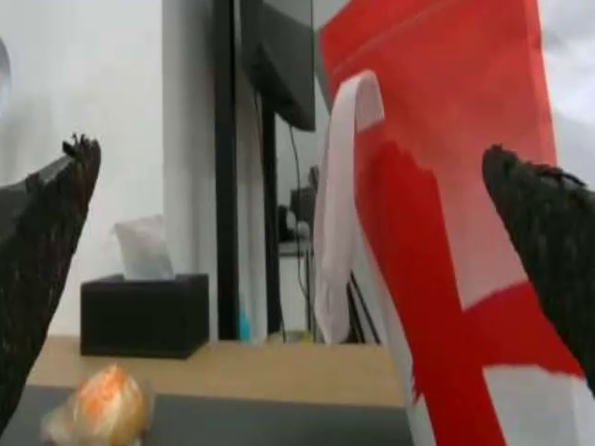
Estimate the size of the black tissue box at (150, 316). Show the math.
True size ≈ 22.5 cm
Edges: (80, 316), (208, 316)
Size in the image = 208 − 80 = 128 px
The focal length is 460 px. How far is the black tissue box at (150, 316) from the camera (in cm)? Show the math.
Depth = focal length × true size ÷ size in the image = 460 × 22.5 ÷ 128 = 80.9 cm
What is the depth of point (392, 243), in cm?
25.7
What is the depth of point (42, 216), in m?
0.093
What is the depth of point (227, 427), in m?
0.510
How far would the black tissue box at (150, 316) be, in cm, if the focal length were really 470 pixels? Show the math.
Depth = focal length × true size ÷ size in the image = 470 × 22.5 ÷ 128 = 82.6 cm
